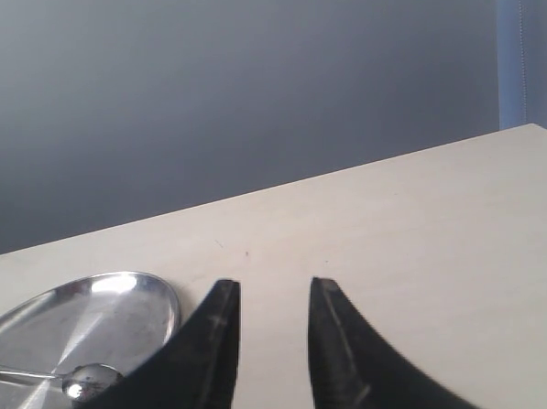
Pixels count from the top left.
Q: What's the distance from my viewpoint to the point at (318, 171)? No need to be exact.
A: 0.94 meters.
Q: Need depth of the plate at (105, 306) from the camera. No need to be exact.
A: Close to 0.52 meters.
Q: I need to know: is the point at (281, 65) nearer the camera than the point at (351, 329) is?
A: no
